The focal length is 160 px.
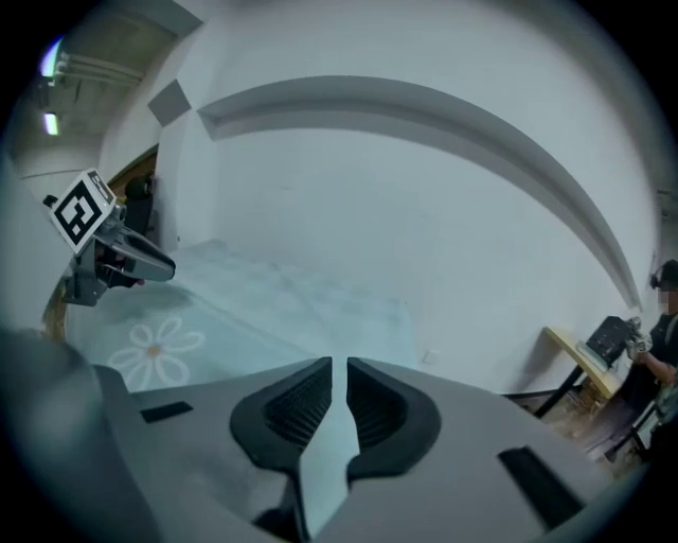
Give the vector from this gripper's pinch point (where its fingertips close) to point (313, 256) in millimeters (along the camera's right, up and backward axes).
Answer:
(-115, 146, -620)

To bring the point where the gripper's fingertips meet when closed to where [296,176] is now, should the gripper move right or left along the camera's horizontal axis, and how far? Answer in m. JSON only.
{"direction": "left", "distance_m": 0.184}

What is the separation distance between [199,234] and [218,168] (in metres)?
0.418

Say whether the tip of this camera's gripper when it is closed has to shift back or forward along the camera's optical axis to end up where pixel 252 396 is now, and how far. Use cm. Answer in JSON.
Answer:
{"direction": "back", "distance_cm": 5.1}

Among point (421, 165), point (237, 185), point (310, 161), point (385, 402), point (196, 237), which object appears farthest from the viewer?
point (196, 237)

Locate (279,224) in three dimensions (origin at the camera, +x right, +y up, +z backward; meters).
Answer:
(-0.285, 0.247, -0.712)

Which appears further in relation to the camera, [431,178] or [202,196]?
[202,196]

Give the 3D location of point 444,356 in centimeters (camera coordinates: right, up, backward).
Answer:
(58.6, -44.9, -74.8)

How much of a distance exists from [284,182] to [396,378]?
79.4 cm

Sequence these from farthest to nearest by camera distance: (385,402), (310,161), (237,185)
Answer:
(237,185)
(310,161)
(385,402)

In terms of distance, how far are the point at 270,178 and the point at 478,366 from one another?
5.096ft

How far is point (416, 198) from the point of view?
1.842ft

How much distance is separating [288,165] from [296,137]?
137 millimetres

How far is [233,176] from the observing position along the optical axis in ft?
2.217

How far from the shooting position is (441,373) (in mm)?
788

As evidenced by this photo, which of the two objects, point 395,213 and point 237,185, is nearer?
point 395,213

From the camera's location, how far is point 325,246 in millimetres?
700

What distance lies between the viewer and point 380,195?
1.929ft

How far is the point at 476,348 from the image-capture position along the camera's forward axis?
2.272 ft

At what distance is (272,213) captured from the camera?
703mm

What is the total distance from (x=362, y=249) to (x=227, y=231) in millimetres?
759

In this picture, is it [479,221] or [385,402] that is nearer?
[385,402]

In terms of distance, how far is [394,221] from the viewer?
608 mm

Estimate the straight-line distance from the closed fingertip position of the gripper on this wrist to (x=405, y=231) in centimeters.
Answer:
62.1

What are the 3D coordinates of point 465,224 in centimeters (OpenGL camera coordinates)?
(52.0, 21.5, -54.4)

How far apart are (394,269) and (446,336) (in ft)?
1.524

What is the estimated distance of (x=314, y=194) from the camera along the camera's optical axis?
0.638 meters
